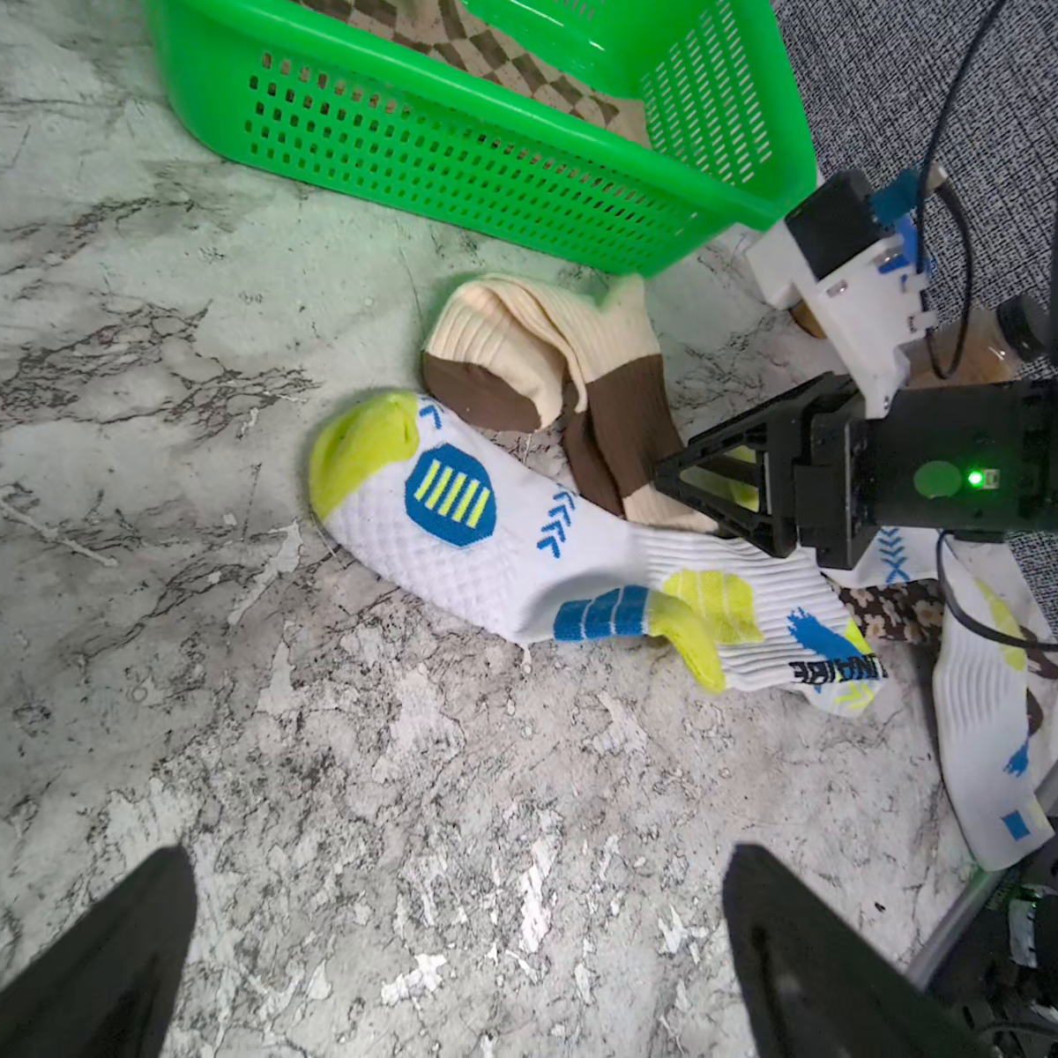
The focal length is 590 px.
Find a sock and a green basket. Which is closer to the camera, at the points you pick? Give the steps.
Sock: pixel (497, 545), depth ≈ 27.7 cm
Green basket: pixel (298, 93), depth ≈ 24.4 cm
Depths: 24.4 < 27.7
Closer to the camera: green basket
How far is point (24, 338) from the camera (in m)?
0.226
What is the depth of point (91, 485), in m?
0.222
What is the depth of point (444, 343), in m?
0.293
